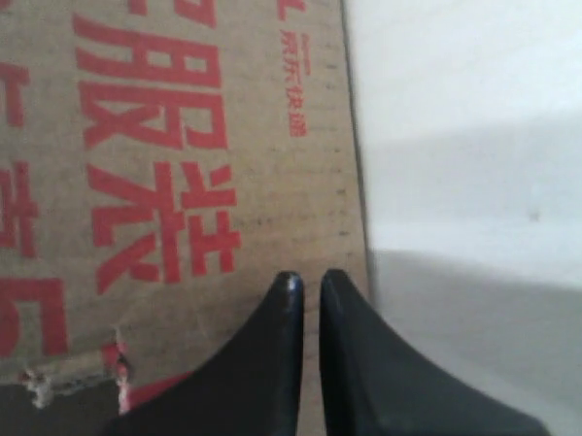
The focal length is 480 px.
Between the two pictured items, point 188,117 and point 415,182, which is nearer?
point 188,117

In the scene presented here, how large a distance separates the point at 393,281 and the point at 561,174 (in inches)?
2.22

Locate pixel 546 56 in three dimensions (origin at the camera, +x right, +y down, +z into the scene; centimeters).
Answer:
(5.9, -3.7, 11.0)

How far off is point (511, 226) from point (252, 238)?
0.065 meters

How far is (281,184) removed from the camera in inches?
4.88

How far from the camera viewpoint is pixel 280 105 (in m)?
0.125

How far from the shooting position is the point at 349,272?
0.140 meters

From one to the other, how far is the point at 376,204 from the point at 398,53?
0.045m

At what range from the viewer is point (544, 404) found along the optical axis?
0.119 metres

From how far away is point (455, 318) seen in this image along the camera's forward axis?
0.135 meters

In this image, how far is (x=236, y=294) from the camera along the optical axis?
114 millimetres

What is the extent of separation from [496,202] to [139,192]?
8.7 centimetres

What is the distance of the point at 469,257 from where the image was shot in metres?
0.130

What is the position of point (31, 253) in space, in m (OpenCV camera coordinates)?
(-0.046, 0.006, 0.087)

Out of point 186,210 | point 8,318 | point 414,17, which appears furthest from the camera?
point 414,17

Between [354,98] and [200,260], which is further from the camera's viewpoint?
[354,98]

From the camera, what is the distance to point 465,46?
12.4 cm

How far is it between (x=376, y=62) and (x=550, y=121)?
5.4 centimetres

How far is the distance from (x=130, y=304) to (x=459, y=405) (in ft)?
0.212

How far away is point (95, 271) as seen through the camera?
94 mm

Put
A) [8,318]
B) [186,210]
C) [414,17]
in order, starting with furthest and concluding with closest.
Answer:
[414,17], [186,210], [8,318]

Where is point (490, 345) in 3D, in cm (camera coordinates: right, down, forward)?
(5.2, 3.3, 12.8)

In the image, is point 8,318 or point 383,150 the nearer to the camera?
point 8,318
